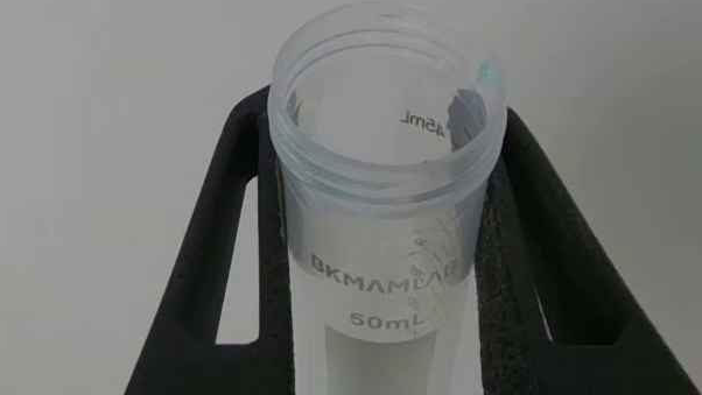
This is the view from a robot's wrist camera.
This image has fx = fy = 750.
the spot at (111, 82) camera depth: 0.288m.
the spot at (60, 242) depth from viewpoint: 0.292m.
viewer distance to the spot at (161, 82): 0.292m.
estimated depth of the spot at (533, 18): 0.321m.
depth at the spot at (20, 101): 0.281m.
